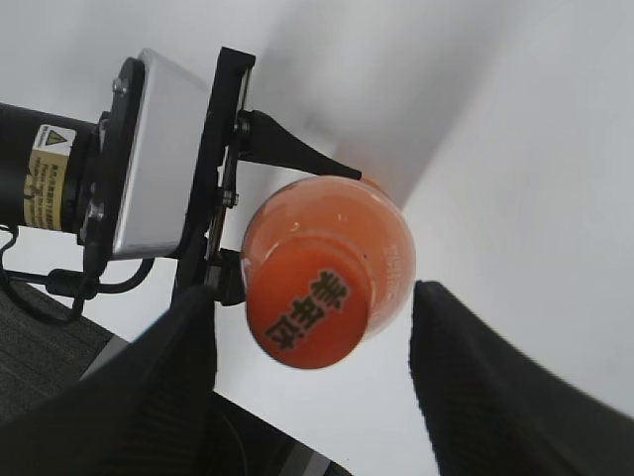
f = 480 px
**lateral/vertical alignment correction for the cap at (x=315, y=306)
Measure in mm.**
0mm to the right / 11mm up.

